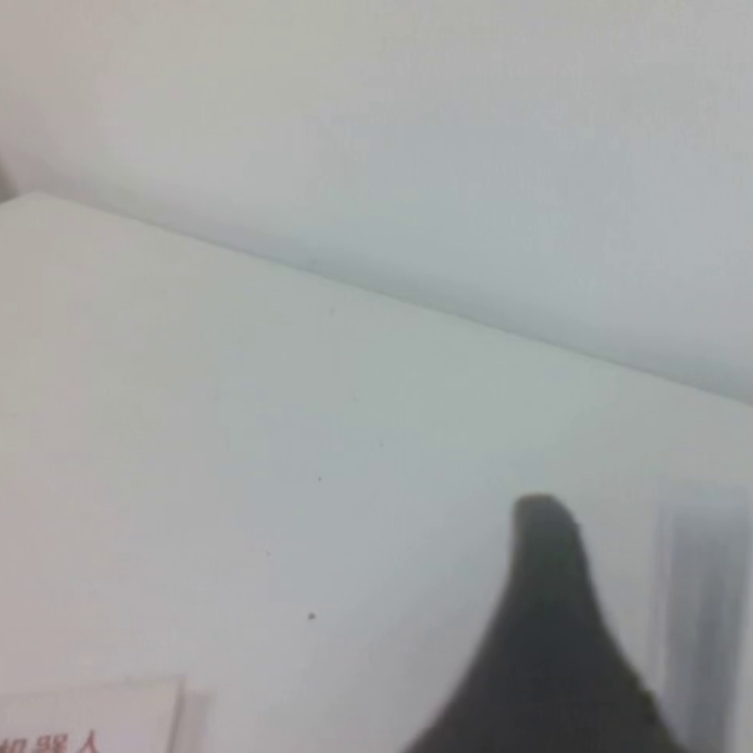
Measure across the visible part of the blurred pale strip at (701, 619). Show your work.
Actual size ≈ 3.2 cm
Endpoints: (655, 616), (744, 622)
Size in the image = √((744 - 655)² + (622 - 616)²) = 89 px
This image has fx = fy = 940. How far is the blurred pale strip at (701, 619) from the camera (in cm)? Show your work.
Distance from the camera = focal length × actual size / size in the image = 940 × 3.2 / 89 = 33.8 cm
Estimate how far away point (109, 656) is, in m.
0.365
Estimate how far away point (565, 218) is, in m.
0.490
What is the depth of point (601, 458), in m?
0.442
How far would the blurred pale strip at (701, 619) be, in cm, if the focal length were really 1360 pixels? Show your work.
Distance from the camera = focal length × actual size / size in the image = 1360 × 3.2 / 89 = 48.9 cm
